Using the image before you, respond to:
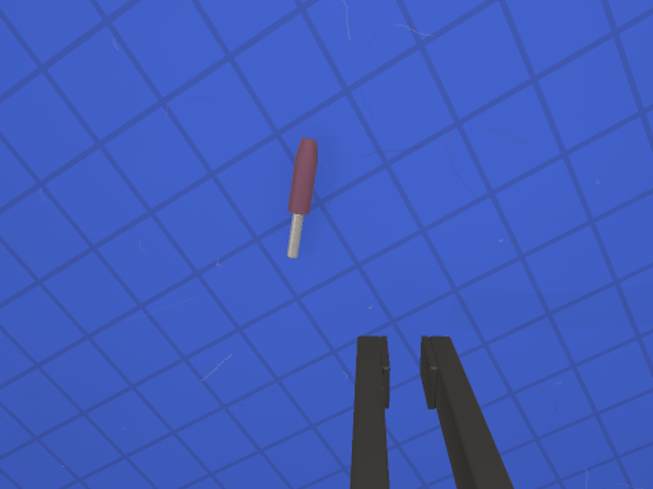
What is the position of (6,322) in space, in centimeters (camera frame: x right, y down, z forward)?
(-13.2, 3.2, 18.0)

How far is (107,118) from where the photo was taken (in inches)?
5.92

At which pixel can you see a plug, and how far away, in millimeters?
(301, 190), 142 millimeters

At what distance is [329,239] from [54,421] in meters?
0.154

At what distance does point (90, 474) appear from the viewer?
0.202 metres

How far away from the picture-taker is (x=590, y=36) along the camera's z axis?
12.5 cm

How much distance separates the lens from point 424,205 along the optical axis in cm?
14.7

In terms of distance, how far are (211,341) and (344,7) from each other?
0.137m

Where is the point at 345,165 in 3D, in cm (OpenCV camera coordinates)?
(0.8, -2.9, 14.6)

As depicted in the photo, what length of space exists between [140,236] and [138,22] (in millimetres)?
74

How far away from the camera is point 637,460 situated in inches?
6.77

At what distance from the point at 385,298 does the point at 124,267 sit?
10.5 cm

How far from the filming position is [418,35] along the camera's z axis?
0.131 m

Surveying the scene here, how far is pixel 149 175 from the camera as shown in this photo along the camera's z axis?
155 mm

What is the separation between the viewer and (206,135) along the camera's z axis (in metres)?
0.148
